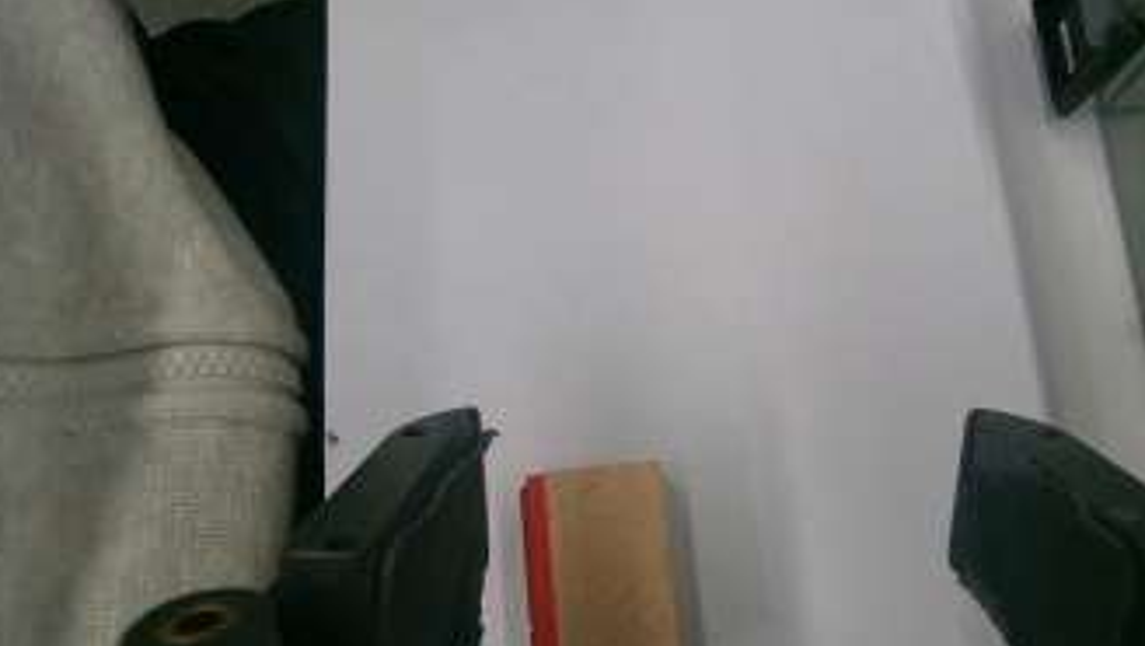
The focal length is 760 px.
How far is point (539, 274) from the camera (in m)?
0.157
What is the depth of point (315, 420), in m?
0.193
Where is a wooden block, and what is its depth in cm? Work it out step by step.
Pixel: (602, 574)
Endpoints: (528, 580), (671, 567)
Span in the image = sqrt((671 - 528)^2 + (580 - 567)^2) = 144 px
Real span ≈ 2.3 cm
Depth = focal length * real span / span in the image = 760 * 2.3 / 144 = 12.1 cm
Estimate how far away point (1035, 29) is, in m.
0.165
